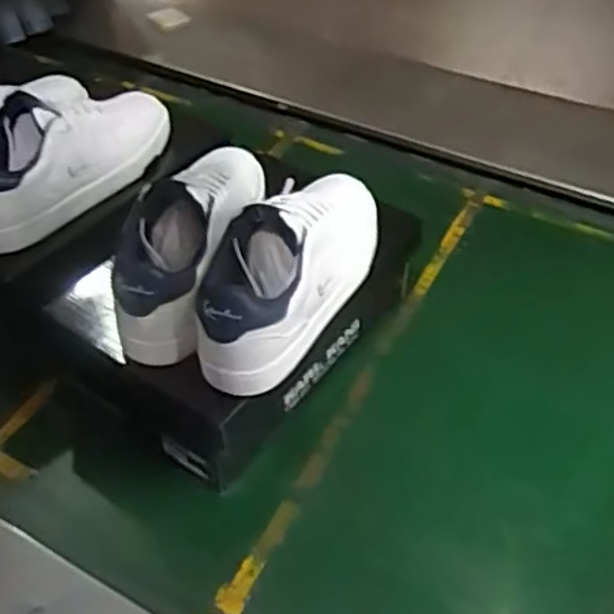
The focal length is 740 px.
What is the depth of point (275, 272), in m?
0.632
